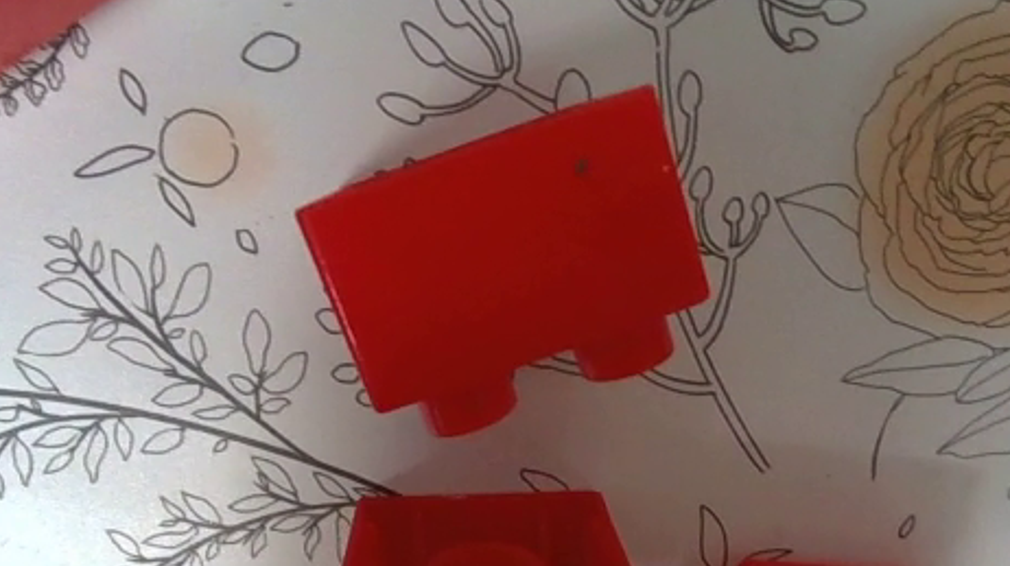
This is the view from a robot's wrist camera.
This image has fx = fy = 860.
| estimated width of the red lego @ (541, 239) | 1.9 centimetres |
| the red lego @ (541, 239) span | 3.1 centimetres |
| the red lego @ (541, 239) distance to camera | 7.2 centimetres |
